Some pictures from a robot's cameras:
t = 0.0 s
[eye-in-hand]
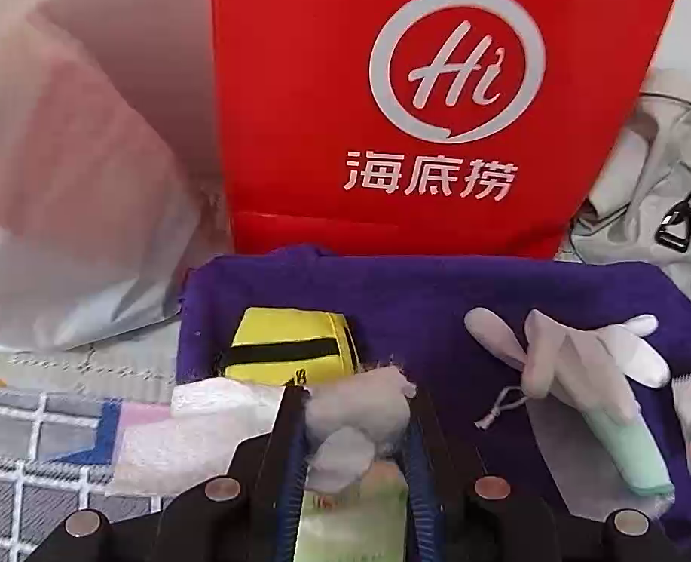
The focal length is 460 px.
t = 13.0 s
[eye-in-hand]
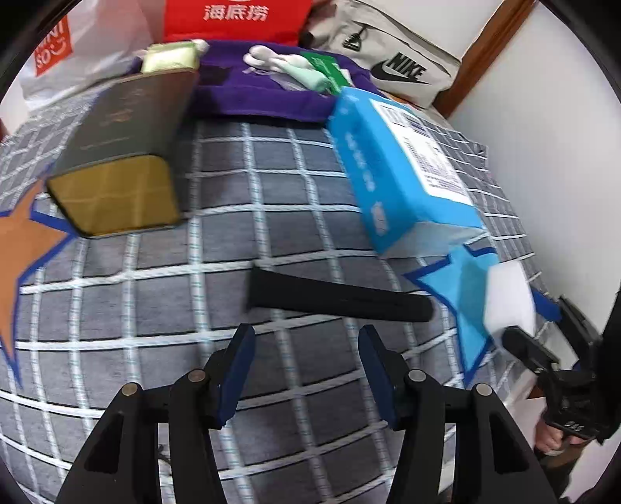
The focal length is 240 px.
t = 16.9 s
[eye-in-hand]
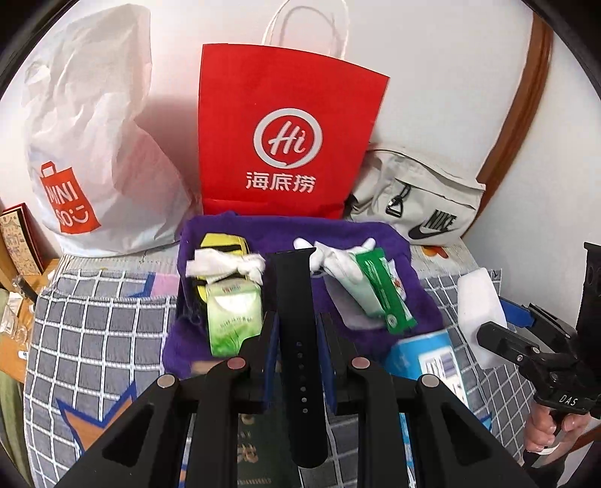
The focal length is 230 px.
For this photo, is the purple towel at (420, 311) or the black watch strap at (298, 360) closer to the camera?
the black watch strap

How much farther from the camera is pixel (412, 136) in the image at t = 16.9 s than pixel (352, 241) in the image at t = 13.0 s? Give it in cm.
23 centimetres

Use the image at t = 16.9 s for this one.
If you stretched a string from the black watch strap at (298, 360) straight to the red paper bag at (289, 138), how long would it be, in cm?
25 centimetres

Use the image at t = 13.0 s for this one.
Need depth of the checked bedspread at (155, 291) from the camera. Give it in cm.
11 centimetres

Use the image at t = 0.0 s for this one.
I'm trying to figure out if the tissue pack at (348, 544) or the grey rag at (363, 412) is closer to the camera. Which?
the grey rag

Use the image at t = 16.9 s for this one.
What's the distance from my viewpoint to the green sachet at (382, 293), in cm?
29 centimetres

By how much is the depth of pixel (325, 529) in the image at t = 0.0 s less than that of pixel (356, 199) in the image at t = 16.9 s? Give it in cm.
22 centimetres

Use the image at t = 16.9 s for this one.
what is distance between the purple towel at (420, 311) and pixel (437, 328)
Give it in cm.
5 centimetres

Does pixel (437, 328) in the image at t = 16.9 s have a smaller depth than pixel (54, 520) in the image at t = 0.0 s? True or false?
false

